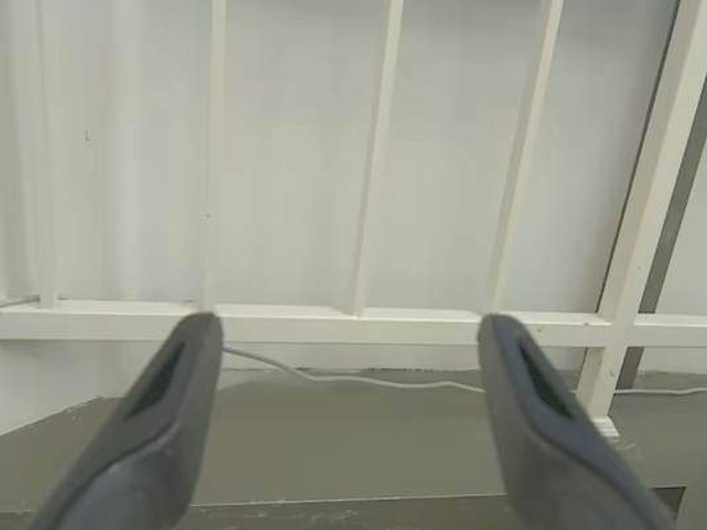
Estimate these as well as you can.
The depth of the surface at (317, 241) is 106.4cm.
The depth of the surface at (451, 263) is 113.3cm.
The depth of the surface at (407, 107) is 102.4cm.
The depth of the surface at (85, 35) is 75.8cm.
The depth of the surface at (561, 118) is 107.2cm.
The depth of the surface at (666, 363) is 119.5cm.
